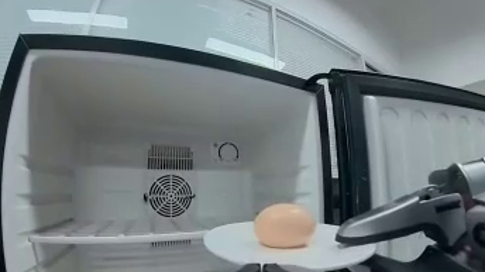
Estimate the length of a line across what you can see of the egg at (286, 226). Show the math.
Actual size ≈ 5.6 cm
Opposite edges: (254, 226), (315, 226)
Apparent size = 315 - 254 = 61 px
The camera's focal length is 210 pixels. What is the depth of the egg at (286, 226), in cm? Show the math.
Depth = focal length × actual size / apparent size = 210 × 5.6 / 61 = 19.3 cm
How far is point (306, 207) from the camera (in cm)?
31.0
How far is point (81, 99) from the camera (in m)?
0.24
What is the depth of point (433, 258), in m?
0.14
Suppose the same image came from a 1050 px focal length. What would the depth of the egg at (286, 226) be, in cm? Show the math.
Depth = focal length × actual size / apparent size = 1050 × 5.6 / 61 = 96.4 cm
